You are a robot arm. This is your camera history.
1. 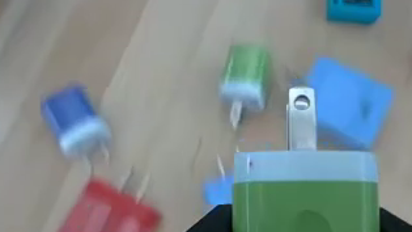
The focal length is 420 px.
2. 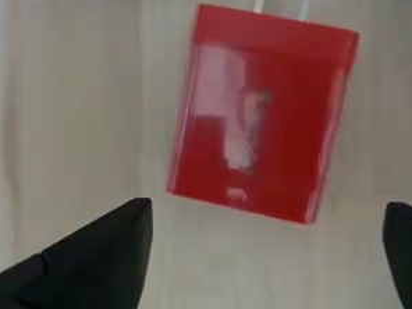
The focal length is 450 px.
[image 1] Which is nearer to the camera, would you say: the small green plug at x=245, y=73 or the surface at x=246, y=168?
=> I'd say the surface at x=246, y=168.
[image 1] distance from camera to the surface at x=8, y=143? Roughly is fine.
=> 30 centimeters from the camera.
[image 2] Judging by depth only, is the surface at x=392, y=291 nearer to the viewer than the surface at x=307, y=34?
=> nope
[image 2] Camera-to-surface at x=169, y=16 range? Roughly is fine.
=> Its depth is about 15 centimeters.
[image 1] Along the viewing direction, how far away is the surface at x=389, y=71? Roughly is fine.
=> Looks like 30 centimeters.
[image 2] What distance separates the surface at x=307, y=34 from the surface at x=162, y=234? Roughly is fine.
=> It comes to 9 centimeters.
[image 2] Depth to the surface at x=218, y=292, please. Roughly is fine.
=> The camera is 16 centimeters from the surface at x=218, y=292.
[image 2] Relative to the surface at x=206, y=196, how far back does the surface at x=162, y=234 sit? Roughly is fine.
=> Looks like 4 centimeters.
